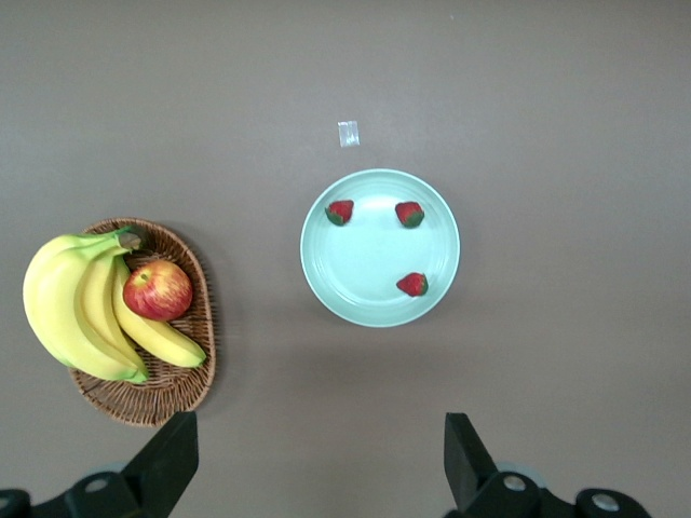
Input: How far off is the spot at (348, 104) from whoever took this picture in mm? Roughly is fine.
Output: 523mm
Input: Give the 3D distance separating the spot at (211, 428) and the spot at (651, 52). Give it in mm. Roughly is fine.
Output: 744mm
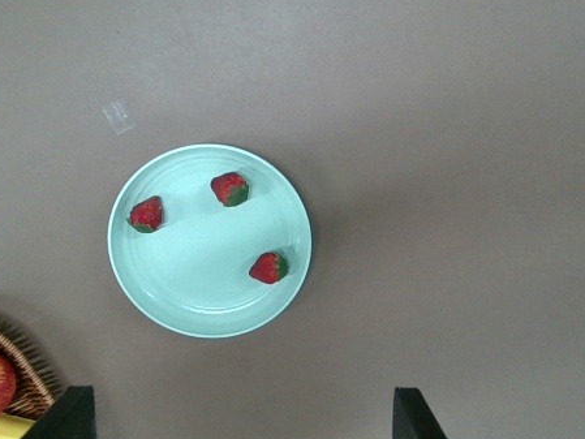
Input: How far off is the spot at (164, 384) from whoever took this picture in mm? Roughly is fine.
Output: 551mm
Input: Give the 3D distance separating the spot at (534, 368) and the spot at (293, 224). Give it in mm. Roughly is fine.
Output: 318mm
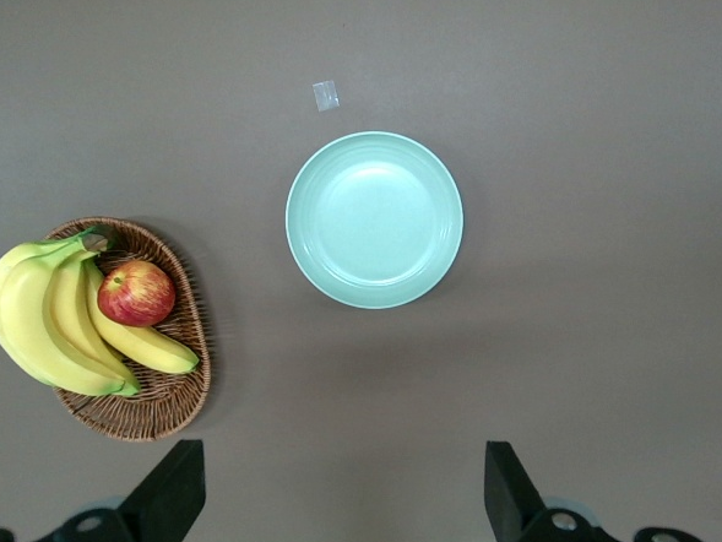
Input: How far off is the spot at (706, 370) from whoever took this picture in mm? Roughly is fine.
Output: 552mm
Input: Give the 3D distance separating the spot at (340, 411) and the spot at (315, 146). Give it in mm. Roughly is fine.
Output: 324mm
